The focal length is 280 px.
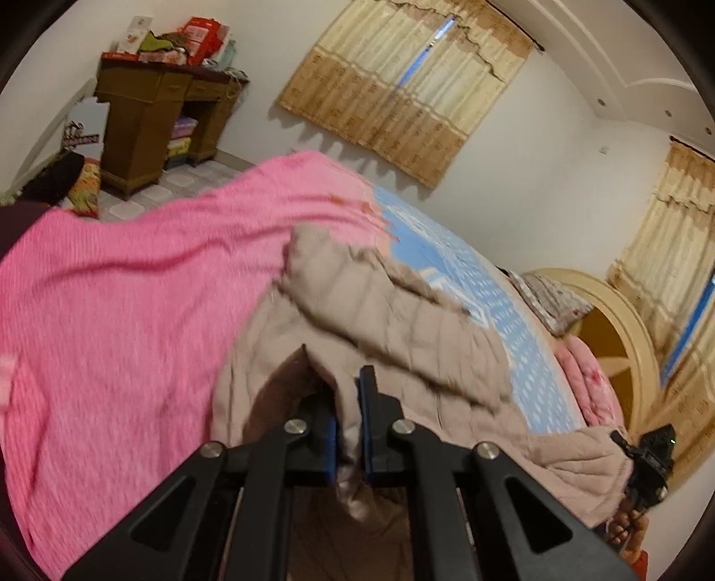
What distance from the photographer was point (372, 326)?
1.062 feet

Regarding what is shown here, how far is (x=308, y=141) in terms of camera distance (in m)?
1.836

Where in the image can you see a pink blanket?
(112, 313)

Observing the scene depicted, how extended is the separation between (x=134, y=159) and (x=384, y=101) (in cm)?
167.3

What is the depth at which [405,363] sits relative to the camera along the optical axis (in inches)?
12.30

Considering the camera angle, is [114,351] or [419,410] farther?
[419,410]

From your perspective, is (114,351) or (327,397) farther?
(114,351)

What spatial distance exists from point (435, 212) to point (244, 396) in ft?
7.448

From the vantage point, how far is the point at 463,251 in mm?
1240

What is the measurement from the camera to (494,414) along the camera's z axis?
347 mm

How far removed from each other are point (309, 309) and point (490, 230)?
2421 millimetres

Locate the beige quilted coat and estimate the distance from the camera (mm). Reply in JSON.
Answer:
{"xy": [402, 322], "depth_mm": 372}

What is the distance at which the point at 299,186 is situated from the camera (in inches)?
24.22

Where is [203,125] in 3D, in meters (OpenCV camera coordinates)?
(-1.004, -1.232, 1.405)

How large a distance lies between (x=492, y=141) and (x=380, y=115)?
37.26 inches

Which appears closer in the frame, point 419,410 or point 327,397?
point 327,397

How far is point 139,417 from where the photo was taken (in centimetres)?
13.0

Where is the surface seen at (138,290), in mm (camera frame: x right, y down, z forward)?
(-191, -12, 195)

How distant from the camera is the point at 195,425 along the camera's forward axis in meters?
0.161
